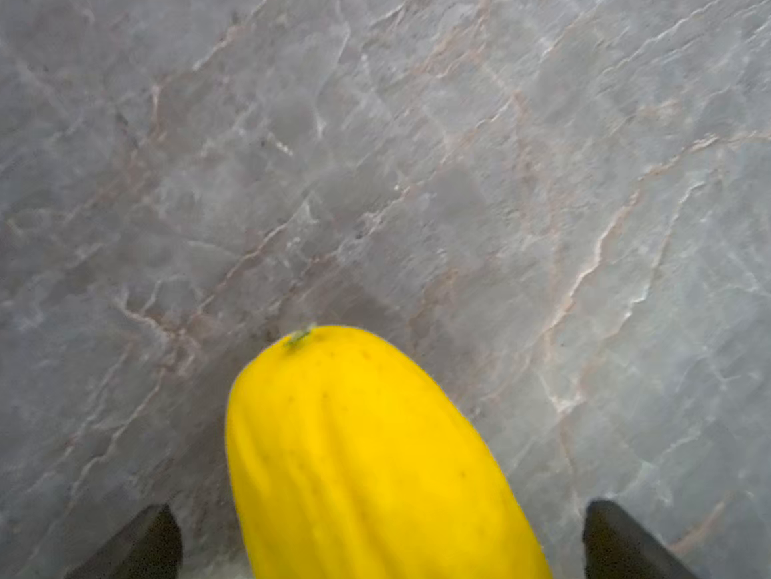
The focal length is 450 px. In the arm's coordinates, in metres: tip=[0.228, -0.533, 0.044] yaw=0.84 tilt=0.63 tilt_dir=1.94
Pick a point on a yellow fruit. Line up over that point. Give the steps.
Yellow fruit: pixel (394, 561)
Spot straight below the gripper: (363, 535)
Gap right in the image ≈ -0.003 m
Gap up in the image ≈ 0.007 m, ignoring height (the point only appears below the landing spot because of the viewpoint)
Image right, in the arm's axes = (cos(yaw), sin(yaw)) = (cos(0.84), sin(0.84)) = (0.667, 0.745)
Image up, in the arm's axes = (-sin(yaw), cos(yaw)) = (-0.745, 0.667)
Move = gap right × image right + gap up × image up = -0.003 × (0.667, 0.745) + 0.007 × (-0.745, 0.667) = (-0.007, 0.002) m
Goal = tip + move = (0.228, -0.533) + (-0.007, 0.002) = (0.221, -0.531) m
Length of the move = √((-0.007)² + 0.002²) = 0.007 m
Lined up before the move (within 0.02 m)? 0.007 < 0.02, so yes
